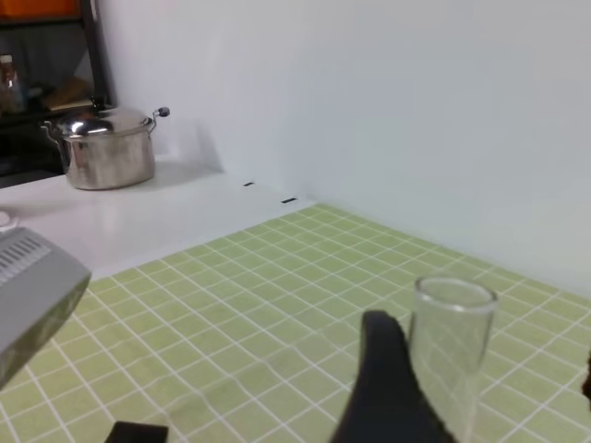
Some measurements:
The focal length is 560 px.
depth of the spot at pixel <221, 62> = 1214 mm
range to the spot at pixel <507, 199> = 757 mm
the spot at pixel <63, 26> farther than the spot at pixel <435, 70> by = 955 mm
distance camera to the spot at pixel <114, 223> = 1045 mm
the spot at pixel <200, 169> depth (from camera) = 1360 mm
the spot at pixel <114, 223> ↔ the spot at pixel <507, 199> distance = 680 mm
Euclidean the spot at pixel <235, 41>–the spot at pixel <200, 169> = 332 mm
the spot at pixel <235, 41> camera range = 1148 mm
